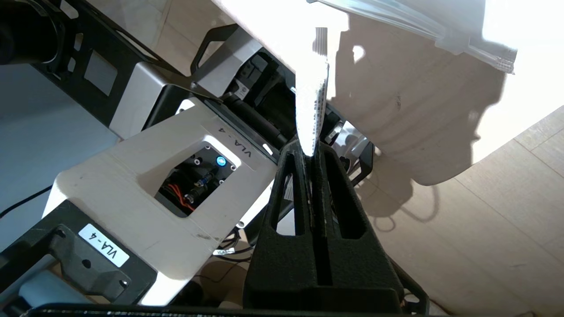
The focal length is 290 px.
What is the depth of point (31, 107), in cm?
84.6
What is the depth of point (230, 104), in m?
0.522
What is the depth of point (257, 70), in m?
0.809
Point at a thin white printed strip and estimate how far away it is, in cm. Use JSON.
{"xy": [89, 234], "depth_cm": 21.4}
